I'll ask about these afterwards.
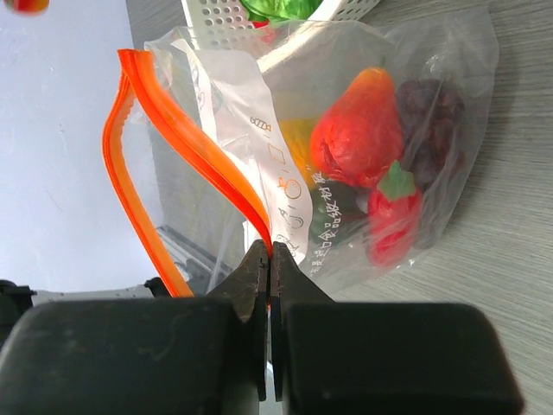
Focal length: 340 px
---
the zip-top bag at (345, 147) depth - 7.8 inches.
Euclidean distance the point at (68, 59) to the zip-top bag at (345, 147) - 30.4 inches.
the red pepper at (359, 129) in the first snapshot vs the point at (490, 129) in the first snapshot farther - The point at (490, 129) in the first snapshot.
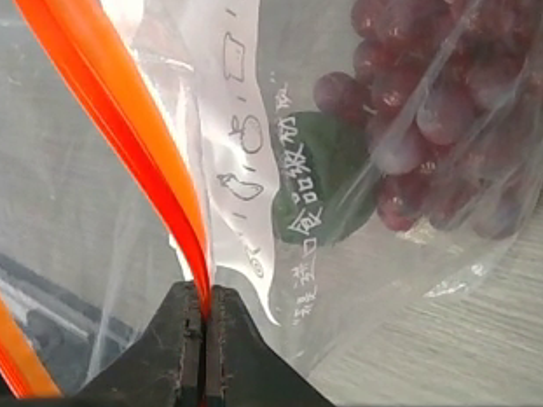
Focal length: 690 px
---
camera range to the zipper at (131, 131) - 4.9 inches.
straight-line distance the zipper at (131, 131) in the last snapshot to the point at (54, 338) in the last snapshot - 25.7 inches.
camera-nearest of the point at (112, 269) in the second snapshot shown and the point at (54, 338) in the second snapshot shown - The point at (112, 269) in the second snapshot shown.
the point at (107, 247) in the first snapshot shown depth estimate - 34.6 inches.
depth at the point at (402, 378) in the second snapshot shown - 15.5 inches.
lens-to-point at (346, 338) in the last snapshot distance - 16.0 inches.
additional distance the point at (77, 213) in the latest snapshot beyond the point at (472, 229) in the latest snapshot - 12.5 inches.
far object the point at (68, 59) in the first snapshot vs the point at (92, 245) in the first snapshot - The point at (92, 245) in the first snapshot.
